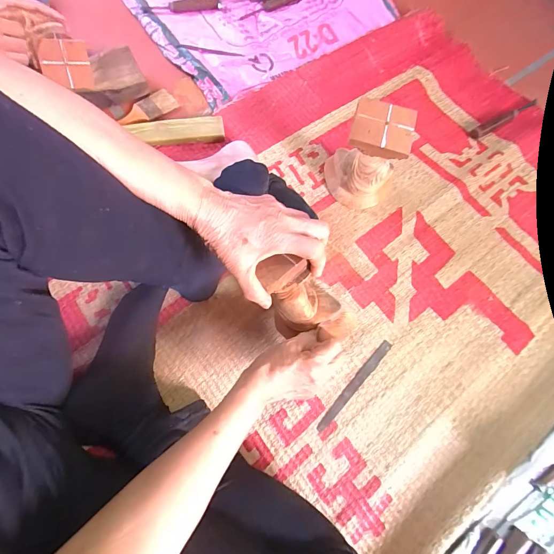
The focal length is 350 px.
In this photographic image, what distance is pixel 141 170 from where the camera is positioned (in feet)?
0.974

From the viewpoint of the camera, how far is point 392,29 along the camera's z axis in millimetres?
709

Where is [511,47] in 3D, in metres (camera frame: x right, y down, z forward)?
(0.488, -0.478, 0.726)

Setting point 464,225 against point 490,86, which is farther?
point 490,86

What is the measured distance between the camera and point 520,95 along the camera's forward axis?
0.686 m

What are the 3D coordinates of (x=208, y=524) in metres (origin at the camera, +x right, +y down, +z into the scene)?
(-0.068, 0.244, 0.343)

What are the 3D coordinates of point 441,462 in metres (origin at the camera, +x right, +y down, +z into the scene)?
(0.220, 0.249, 0.467)

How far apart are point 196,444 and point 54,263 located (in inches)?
8.20

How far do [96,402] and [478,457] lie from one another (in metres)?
0.488

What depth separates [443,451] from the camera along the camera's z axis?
0.472 metres

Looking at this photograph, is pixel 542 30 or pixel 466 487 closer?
pixel 466 487

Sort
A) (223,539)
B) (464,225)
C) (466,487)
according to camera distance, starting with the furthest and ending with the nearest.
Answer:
(464,225), (466,487), (223,539)

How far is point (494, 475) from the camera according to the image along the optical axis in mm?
440

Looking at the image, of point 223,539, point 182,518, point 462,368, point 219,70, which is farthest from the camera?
point 219,70

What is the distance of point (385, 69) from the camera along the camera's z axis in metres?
0.684

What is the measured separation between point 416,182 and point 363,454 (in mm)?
448

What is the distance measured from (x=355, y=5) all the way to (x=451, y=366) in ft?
2.376

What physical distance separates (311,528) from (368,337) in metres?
0.255

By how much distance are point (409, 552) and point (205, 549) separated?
25.5 centimetres

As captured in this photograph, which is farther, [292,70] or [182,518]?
[292,70]

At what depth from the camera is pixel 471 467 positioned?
456mm

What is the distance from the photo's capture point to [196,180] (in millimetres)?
331

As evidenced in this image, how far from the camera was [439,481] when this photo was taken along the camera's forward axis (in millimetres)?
457
